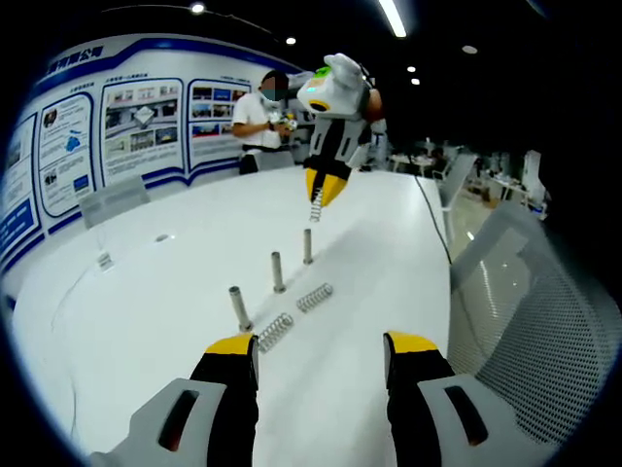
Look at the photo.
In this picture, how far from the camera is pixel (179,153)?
1.676 metres.
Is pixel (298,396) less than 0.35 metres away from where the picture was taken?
Yes.
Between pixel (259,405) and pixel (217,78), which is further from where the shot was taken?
Pixel (217,78).
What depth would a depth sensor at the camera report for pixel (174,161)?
1.664 metres.
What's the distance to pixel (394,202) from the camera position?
0.705 metres.
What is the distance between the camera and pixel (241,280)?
0.293 metres.
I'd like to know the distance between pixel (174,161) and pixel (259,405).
2.308 metres.
